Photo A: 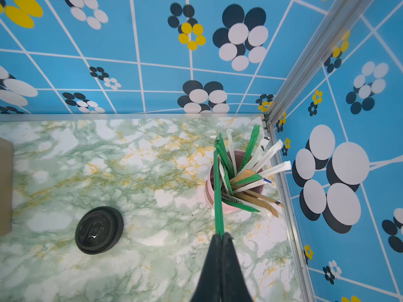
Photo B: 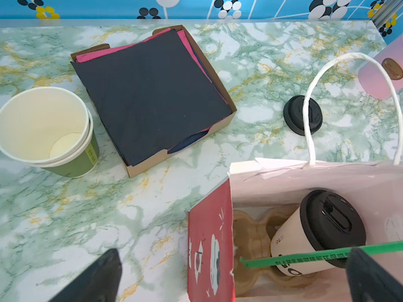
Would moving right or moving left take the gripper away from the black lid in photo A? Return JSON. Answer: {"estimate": "right"}
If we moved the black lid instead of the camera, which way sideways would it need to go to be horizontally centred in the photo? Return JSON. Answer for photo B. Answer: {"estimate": "left"}
